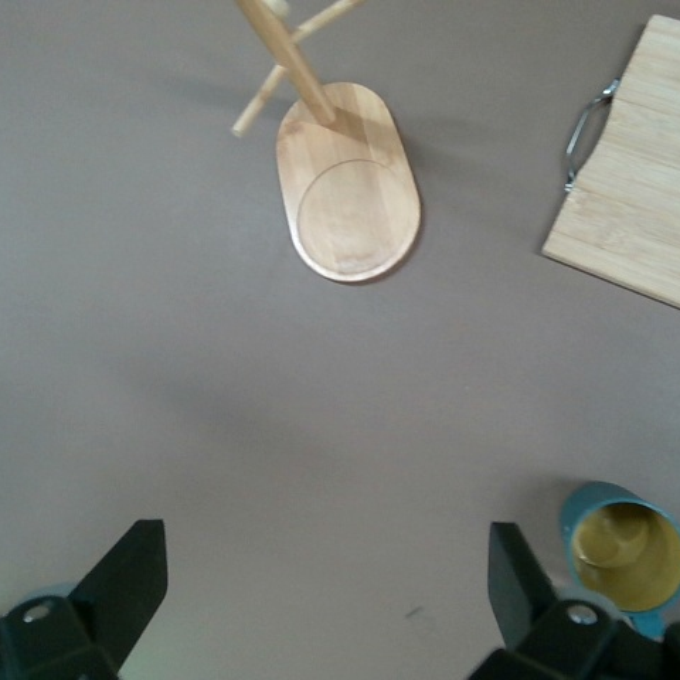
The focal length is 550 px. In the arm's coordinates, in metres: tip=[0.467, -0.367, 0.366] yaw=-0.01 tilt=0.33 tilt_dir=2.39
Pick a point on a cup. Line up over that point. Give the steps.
Cup: at (626, 546)
Where the gripper would land: (449, 460)
Offset right in the image ≈ 0.148 m
Offset up in the image ≈ -0.071 m
Image right, in the arm's axes = (cos(yaw), sin(yaw)) = (cos(-0.01), sin(-0.01)) = (1.000, -0.010)
Image up, in the arm's axes = (-sin(yaw), cos(yaw)) = (0.010, 1.000)
Move = offset right × image right + offset up × image up = 0.148 × (1.000, -0.010) + (-0.071) × (0.010, 1.000) = (0.147, -0.072) m
New position = tip + move = (0.467, -0.367) + (0.147, -0.072) = (0.614, -0.439) m
Distance to move = √(0.147² + (-0.072)²) = 0.164 m
Lined up before the move (within 0.02 m)? 0.164 ≥ 0.02, so no
